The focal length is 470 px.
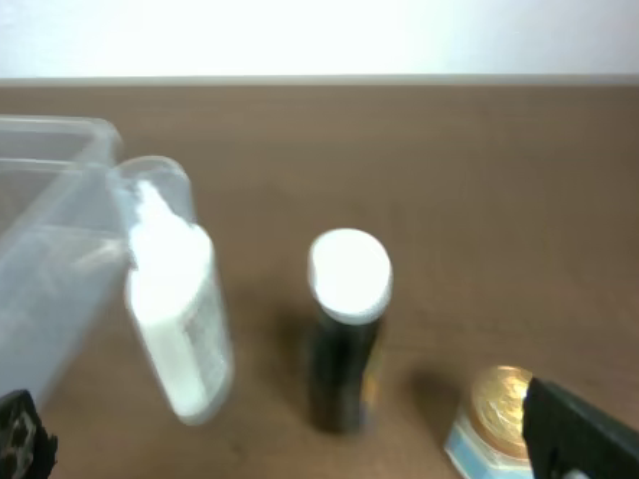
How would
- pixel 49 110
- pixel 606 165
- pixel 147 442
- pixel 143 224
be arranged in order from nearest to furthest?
pixel 143 224 < pixel 147 442 < pixel 606 165 < pixel 49 110

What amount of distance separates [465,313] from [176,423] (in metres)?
0.190

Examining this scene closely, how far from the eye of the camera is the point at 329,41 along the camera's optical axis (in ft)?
1.894

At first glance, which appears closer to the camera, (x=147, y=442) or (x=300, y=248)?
(x=147, y=442)

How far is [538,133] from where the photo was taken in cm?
48.7

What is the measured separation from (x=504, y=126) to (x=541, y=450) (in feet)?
1.514

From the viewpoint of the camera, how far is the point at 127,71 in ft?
2.029

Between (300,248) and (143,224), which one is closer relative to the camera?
(143,224)

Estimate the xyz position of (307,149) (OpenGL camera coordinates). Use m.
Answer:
(-0.013, 0.090, -0.469)

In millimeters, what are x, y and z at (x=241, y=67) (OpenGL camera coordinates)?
(-103, 226, -606)

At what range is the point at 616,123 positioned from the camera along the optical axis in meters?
0.500

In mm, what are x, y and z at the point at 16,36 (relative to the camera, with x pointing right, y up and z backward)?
(-415, 280, -595)

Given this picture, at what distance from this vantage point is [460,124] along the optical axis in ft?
1.650

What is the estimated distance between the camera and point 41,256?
0.780 feet

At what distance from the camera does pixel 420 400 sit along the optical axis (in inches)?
10.49

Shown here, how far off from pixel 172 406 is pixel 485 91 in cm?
48.5

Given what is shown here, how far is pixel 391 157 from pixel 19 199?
1.080ft

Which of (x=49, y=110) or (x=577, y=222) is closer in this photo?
(x=577, y=222)

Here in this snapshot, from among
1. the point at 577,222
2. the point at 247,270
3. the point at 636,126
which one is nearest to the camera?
the point at 247,270

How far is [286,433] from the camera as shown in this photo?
0.249 metres

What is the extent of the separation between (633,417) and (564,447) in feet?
0.741

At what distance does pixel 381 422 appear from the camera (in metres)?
0.256

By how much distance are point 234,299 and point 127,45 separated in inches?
17.80
